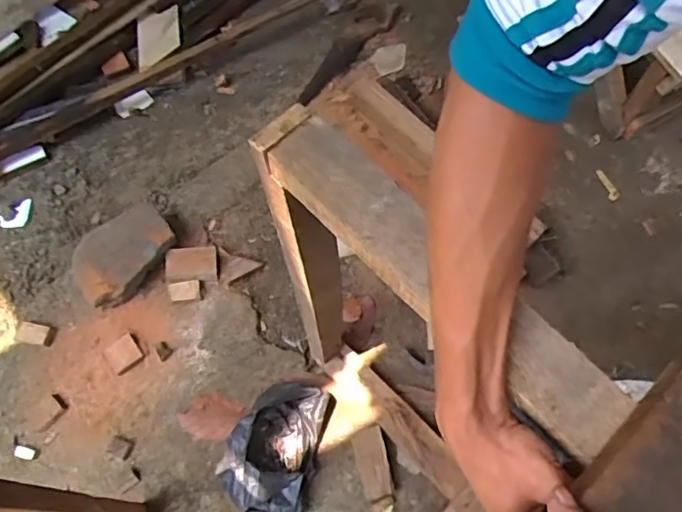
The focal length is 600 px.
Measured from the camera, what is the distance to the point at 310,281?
2.393 ft

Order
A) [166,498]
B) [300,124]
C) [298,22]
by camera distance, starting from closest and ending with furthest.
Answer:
1. [300,124]
2. [166,498]
3. [298,22]

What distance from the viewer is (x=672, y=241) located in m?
1.27

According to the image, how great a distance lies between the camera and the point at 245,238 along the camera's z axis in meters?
1.22

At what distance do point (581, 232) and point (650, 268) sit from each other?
0.15 meters

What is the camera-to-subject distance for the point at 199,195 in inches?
47.83

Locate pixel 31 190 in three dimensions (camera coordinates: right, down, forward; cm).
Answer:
(-62.8, -13.3, 122.0)

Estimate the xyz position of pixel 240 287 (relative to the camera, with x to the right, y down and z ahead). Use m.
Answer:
(-0.196, 0.062, 1.167)

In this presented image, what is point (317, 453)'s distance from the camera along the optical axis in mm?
1056

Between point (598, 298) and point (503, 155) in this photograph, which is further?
point (598, 298)

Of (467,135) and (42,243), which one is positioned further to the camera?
(42,243)

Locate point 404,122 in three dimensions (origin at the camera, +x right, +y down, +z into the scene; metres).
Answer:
(0.128, -0.270, 1.213)

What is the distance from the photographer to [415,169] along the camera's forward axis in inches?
47.82

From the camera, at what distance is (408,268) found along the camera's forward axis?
0.46 meters

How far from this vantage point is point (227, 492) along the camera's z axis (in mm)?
1023

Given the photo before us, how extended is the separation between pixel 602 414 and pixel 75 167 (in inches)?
45.00

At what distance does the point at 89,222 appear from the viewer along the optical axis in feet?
4.03

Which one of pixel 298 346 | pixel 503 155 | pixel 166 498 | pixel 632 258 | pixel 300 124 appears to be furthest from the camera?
pixel 632 258

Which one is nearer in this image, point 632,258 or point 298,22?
point 632,258

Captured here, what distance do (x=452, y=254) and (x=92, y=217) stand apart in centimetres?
104.5

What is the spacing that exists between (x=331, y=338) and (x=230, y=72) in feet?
2.19

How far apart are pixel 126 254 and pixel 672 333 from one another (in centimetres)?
106.6

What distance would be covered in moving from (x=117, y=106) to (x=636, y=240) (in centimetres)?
112.6
